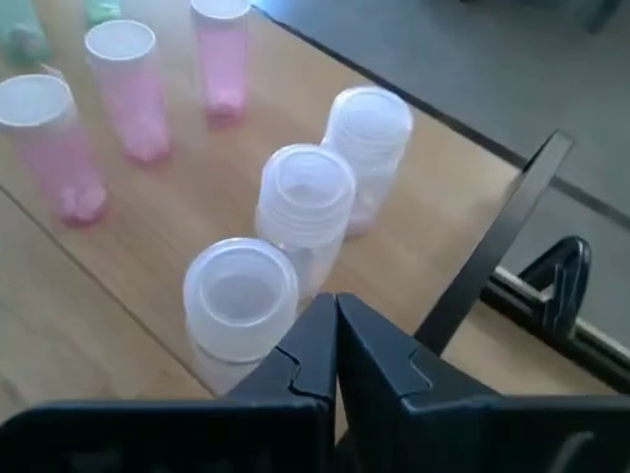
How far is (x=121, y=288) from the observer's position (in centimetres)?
17.4

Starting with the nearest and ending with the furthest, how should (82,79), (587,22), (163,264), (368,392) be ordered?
(368,392), (163,264), (82,79), (587,22)

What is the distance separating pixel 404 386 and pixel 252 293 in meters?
0.074

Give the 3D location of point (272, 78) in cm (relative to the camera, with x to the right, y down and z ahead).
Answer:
(-2.6, -9.7, 26.0)

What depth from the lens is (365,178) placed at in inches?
6.75

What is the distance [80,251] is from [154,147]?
0.059m

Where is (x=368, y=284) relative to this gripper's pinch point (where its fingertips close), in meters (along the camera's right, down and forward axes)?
(0.017, 0.003, 0.085)

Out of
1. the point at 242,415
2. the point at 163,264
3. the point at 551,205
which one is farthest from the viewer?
the point at 551,205

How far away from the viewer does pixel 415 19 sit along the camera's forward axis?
213.2cm

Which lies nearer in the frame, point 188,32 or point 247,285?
point 247,285

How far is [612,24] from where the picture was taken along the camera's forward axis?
241.8 cm

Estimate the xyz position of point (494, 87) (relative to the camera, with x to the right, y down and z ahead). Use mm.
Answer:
(800, -667, 1926)

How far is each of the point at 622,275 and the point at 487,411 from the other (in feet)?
5.782

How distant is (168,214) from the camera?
0.646 ft

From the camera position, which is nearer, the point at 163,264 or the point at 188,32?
the point at 163,264

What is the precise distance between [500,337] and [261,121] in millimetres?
262

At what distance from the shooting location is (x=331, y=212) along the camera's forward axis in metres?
0.139

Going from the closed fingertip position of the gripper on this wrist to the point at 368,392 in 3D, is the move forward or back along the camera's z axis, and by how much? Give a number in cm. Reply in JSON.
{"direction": "back", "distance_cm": 3.4}

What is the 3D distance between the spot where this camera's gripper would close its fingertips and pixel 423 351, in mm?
39

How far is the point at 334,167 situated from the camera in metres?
0.144

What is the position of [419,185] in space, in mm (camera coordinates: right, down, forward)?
(56, -27, 231)

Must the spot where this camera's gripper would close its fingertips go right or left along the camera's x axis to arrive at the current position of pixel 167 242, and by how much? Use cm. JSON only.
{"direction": "left", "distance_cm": 7.3}

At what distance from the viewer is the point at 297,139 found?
0.236 m

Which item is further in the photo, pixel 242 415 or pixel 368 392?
pixel 368 392

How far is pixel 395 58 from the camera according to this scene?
1.929 m
